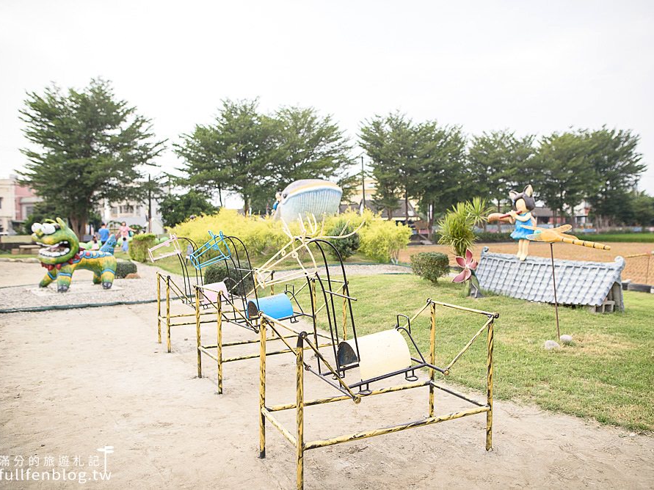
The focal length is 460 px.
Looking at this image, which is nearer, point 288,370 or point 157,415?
point 157,415

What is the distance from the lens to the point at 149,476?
3.18 metres

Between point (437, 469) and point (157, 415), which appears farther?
point (157, 415)

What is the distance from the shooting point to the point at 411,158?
38194 mm

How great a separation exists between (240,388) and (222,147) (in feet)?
103

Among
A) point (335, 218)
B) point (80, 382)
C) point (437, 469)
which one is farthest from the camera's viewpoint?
point (335, 218)

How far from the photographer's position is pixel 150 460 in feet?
11.2

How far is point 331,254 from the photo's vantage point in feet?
58.7

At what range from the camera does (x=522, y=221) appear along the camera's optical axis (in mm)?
8666

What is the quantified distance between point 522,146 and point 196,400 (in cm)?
4061

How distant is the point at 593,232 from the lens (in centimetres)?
4731

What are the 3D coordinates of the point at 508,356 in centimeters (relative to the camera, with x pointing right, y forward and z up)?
(227, 576, -140)

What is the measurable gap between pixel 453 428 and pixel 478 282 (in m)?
5.95

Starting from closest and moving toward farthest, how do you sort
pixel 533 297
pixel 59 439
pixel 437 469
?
pixel 437 469 → pixel 59 439 → pixel 533 297

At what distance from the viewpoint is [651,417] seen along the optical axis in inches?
155

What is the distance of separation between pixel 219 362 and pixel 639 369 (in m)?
4.59

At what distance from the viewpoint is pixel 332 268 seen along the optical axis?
1509 centimetres

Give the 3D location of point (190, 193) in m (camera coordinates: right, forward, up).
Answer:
(-10.43, 35.90, 3.96)

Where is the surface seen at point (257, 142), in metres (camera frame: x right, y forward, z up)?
(-5.21, 35.00, 7.68)

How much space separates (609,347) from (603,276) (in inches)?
85.5

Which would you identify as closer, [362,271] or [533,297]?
[533,297]

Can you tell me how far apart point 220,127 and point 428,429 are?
33830 millimetres

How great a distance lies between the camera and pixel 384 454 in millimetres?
3452
